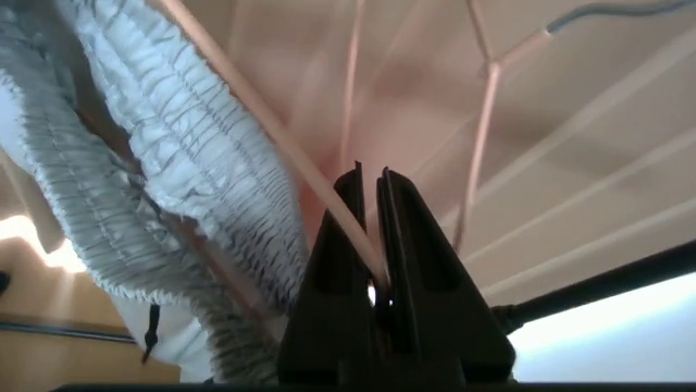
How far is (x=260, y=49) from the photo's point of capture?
487 millimetres

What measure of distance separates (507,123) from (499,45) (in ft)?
0.553

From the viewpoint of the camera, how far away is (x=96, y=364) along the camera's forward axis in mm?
784

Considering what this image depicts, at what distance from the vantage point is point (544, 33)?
17.03 inches

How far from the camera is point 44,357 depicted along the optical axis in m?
0.748

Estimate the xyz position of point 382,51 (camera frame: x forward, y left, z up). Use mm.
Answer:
(479, -49, 197)

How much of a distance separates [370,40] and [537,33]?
20.8 centimetres

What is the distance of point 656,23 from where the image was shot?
0.451m

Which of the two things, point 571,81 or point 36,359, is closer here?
point 571,81

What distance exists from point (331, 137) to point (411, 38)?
0.743 ft

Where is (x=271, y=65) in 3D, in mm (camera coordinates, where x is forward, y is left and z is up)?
(508, 108, 188)

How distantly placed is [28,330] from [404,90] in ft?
3.025

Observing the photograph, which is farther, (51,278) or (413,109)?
(51,278)

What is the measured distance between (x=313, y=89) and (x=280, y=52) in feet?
0.252

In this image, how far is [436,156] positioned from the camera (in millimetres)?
656

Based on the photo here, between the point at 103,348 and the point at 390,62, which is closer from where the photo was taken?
the point at 390,62

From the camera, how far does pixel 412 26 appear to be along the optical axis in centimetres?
44.8

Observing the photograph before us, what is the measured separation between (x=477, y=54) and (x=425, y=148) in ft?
0.639

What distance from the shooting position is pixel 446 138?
61.6cm

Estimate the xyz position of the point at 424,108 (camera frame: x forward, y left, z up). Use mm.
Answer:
(561, -125, 140)

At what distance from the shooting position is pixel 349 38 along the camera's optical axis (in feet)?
1.532
